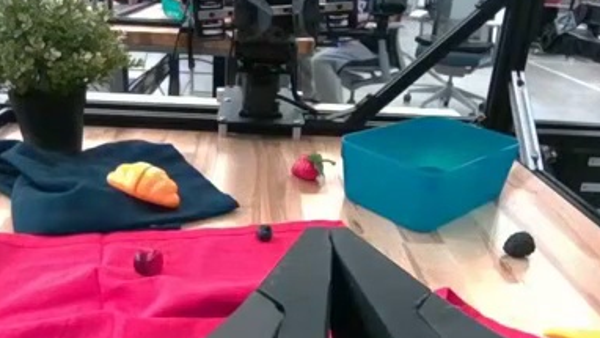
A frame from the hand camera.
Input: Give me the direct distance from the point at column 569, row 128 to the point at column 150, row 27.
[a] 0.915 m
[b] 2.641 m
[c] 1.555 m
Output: [c] 1.555 m
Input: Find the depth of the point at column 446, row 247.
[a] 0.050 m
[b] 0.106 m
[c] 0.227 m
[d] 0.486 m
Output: [d] 0.486 m
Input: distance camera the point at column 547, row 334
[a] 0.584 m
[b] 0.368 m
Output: [b] 0.368 m
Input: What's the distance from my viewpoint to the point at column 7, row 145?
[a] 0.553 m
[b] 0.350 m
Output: [a] 0.553 m
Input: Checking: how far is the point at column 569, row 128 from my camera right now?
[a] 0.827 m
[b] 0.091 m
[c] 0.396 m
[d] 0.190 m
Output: [a] 0.827 m
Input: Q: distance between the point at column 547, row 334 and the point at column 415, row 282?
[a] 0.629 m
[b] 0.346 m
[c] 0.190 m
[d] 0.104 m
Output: [b] 0.346 m
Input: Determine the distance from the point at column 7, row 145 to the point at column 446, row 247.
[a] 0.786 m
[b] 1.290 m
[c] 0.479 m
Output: [c] 0.479 m
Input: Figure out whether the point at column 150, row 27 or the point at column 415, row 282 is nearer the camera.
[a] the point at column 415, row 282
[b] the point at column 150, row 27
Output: [a] the point at column 415, row 282
